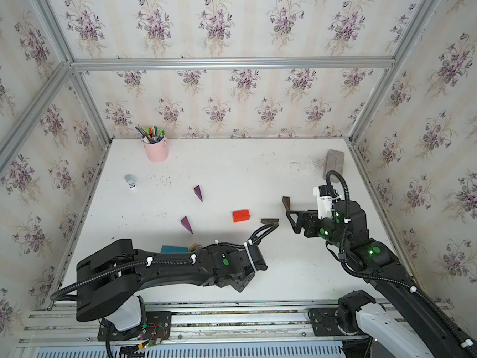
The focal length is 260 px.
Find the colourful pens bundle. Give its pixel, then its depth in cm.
(153, 134), 108.2 cm
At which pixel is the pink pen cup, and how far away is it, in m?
(156, 152), 1.082 m
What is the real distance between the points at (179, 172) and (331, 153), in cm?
66.8
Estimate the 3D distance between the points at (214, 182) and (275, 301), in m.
0.49
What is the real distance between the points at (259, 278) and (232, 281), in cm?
28.3
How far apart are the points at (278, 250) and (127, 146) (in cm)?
79.9
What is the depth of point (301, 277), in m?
0.84
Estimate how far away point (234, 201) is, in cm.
101.0
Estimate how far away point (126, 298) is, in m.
0.43
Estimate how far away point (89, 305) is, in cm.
41.5
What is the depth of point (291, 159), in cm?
115.9
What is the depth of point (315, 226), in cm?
70.4
